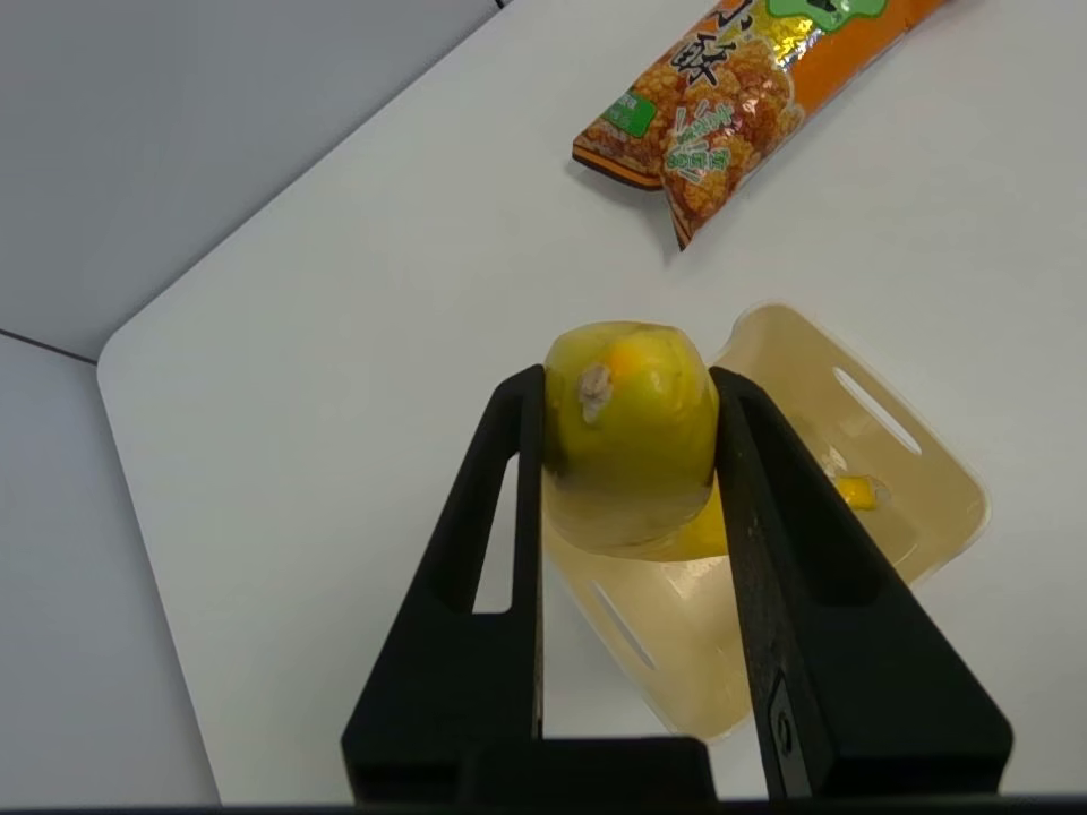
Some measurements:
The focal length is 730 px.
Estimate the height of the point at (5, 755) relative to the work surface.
Its height is 104mm.

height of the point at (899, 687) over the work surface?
Its height is 279mm.

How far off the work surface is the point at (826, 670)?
Its height is 280mm.

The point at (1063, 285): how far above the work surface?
Its height is 0mm.

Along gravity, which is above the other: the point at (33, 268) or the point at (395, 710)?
The point at (395, 710) is higher.

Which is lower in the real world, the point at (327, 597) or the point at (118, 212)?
The point at (327, 597) is lower.

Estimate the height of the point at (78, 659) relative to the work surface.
Its height is 57mm.

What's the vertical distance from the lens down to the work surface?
It's 358mm up.

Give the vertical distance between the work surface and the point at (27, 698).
It's 89mm up.

